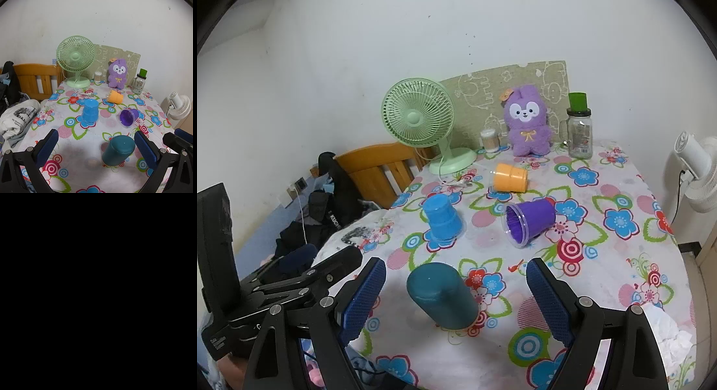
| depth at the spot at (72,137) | 0.282 m |
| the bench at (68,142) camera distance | 0.263 m |
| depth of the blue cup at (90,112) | 0.326 m |
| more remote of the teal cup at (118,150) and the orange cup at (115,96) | The orange cup |
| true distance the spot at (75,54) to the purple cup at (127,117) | 0.400 m |
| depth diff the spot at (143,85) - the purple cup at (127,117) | 0.188 m |
